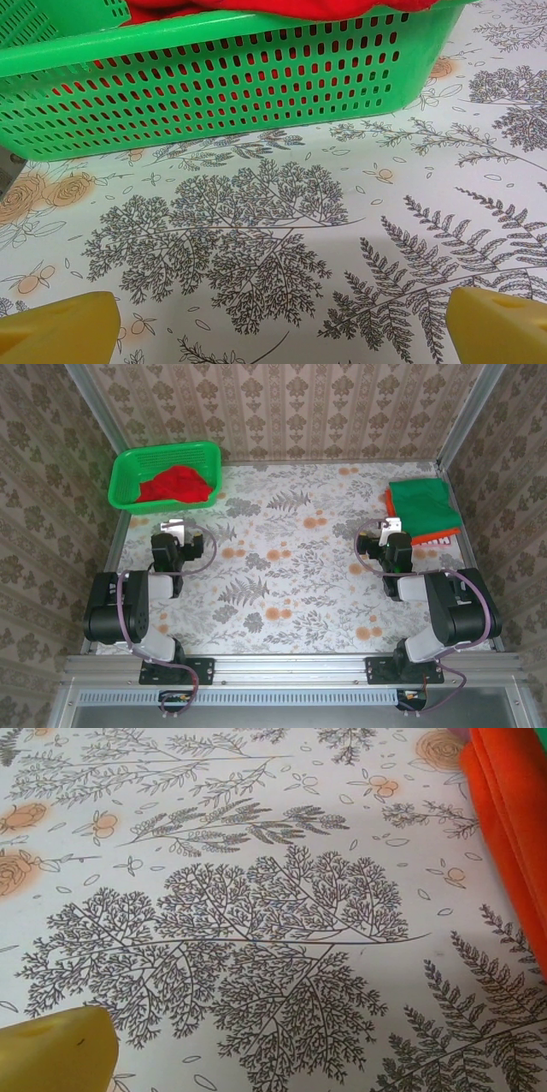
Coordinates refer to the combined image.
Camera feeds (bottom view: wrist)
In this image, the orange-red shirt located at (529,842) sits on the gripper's right.
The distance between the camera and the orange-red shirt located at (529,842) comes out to 0.157 m.
